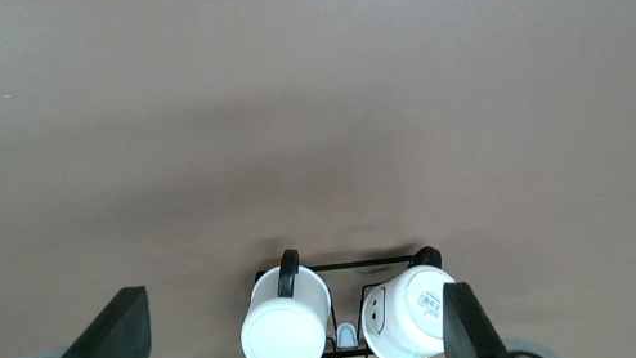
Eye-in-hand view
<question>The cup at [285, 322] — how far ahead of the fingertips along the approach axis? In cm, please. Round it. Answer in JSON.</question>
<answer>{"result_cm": 31}</answer>
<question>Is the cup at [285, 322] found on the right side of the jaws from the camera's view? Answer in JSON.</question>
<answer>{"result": false}</answer>
